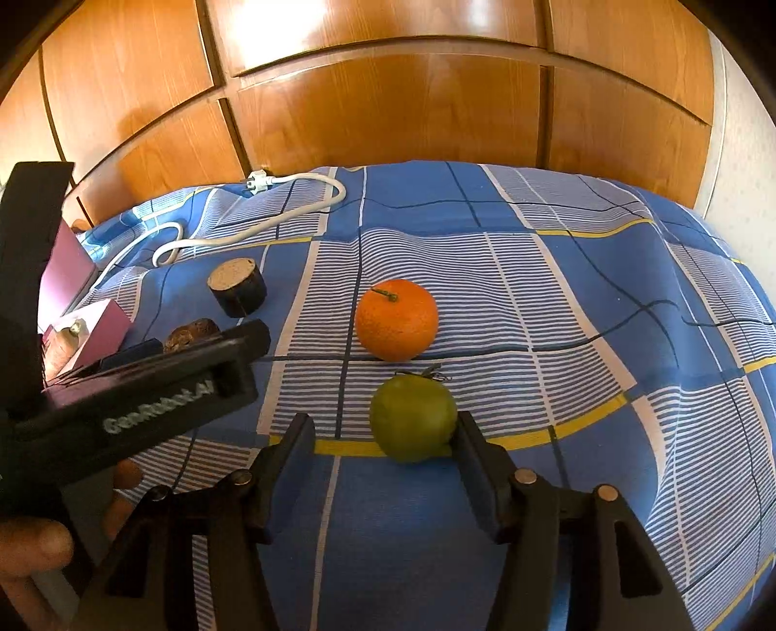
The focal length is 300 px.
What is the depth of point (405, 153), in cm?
31.7
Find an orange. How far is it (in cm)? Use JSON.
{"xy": [396, 321], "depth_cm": 12.7}
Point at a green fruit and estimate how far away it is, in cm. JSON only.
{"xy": [412, 418], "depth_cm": 10.0}
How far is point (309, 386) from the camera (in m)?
0.143
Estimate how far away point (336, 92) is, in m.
0.255
